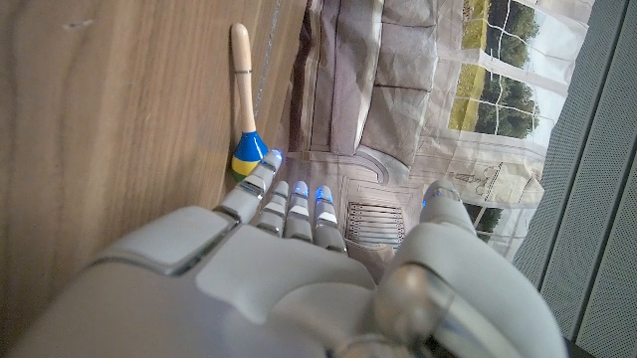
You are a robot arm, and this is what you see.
1. Please report the distance between the lens and point (363, 148). [centimeters] Digits only.
63.1
2. Please report how much more distance separates the camera from point (232, 166) than from point (117, 211). [centimeters] Digits only.
16.0
3. Identify the one closer to the camera: point (480, 233) or point (420, 44).
point (420, 44)
